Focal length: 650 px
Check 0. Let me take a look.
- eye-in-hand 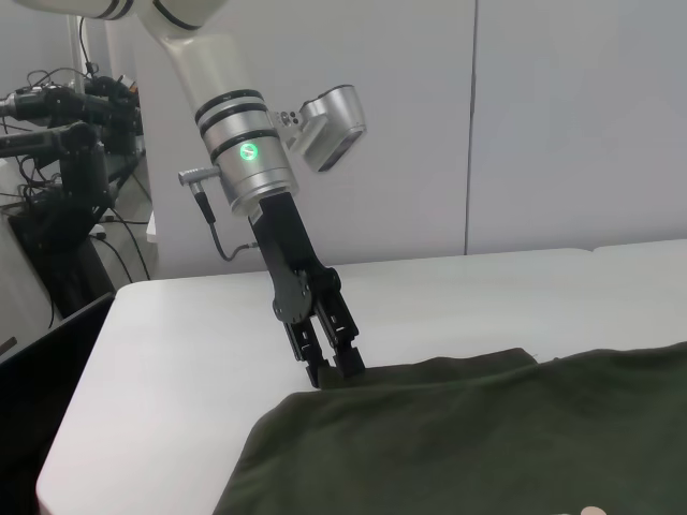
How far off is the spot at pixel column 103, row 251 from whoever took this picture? 198 cm
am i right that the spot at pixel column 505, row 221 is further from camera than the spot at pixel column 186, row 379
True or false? true
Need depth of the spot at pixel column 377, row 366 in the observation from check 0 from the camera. 56 cm
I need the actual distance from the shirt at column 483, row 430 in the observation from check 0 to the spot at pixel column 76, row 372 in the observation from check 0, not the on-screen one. 46 cm
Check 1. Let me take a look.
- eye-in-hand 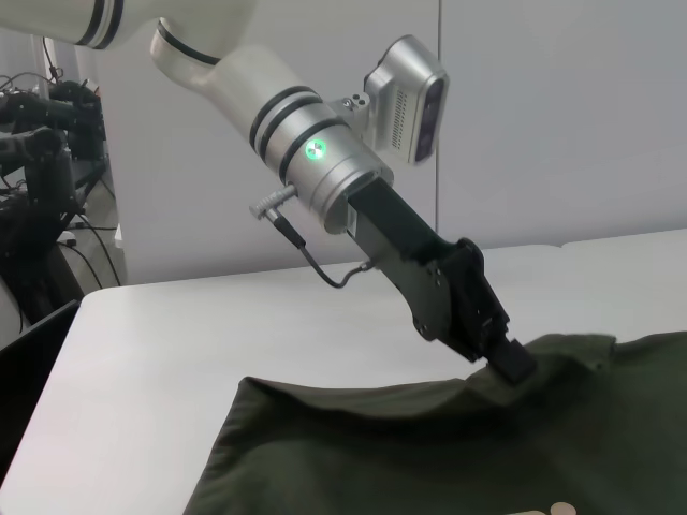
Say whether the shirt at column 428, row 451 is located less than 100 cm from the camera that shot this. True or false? true
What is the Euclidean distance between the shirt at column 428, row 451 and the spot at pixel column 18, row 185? 135 cm
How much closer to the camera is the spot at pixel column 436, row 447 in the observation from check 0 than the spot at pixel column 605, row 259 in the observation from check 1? 37 cm
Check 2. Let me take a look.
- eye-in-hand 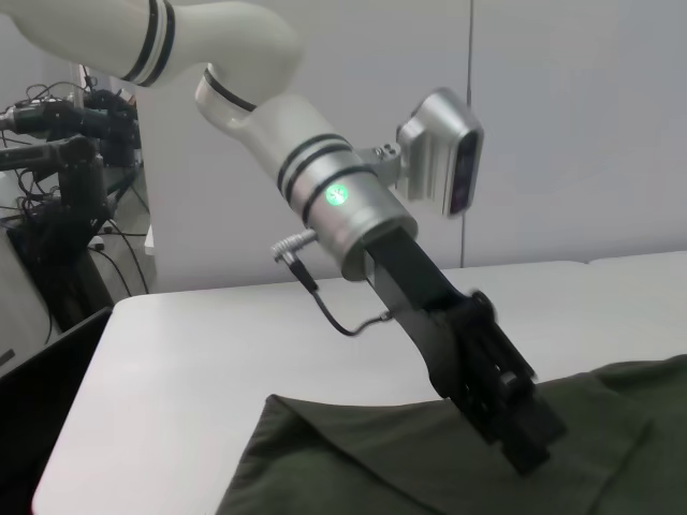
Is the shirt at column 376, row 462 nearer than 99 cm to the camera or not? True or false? true
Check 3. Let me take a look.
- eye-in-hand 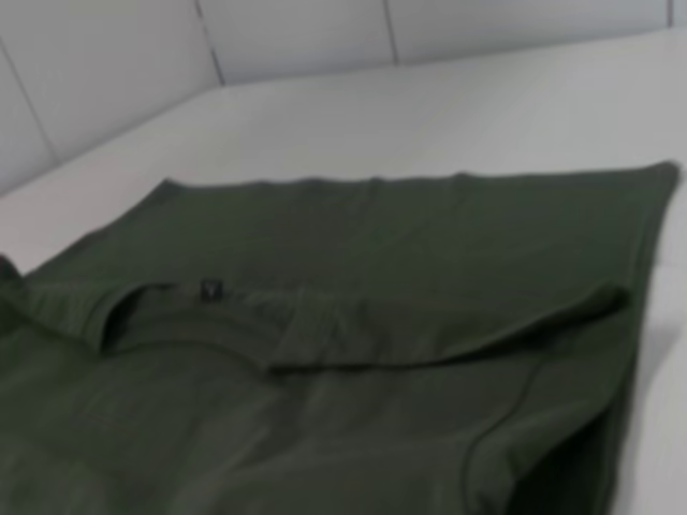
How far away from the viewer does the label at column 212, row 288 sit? 49 cm
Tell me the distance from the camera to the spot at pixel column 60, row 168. 96 cm
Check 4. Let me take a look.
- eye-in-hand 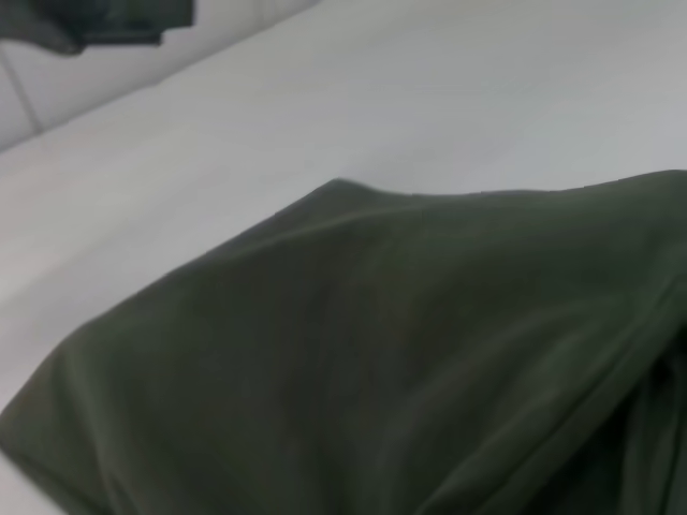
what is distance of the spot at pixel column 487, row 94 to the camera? 54 cm
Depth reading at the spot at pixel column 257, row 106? 69 cm
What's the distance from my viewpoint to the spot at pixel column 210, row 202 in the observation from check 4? 50 cm
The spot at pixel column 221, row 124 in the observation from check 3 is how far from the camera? 97 cm
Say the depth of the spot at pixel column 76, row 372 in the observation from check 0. 70 cm
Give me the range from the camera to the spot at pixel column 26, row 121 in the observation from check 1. 139 cm
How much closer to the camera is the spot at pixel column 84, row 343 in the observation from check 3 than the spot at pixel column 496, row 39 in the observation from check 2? 32 cm
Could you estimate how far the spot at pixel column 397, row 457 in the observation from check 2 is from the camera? 44 cm
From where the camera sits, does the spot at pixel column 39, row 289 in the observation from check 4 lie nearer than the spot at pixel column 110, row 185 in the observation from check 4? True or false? true
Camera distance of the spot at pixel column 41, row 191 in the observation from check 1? 145 cm
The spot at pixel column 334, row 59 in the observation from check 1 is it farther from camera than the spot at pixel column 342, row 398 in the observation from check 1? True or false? true
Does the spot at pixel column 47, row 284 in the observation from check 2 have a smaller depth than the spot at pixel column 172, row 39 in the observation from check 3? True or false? false
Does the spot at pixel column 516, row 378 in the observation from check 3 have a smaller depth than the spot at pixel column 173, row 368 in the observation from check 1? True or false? true
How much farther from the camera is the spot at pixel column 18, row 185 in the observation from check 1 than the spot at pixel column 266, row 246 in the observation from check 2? 64 cm
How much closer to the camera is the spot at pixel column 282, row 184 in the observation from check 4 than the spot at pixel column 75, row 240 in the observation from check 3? 18 cm
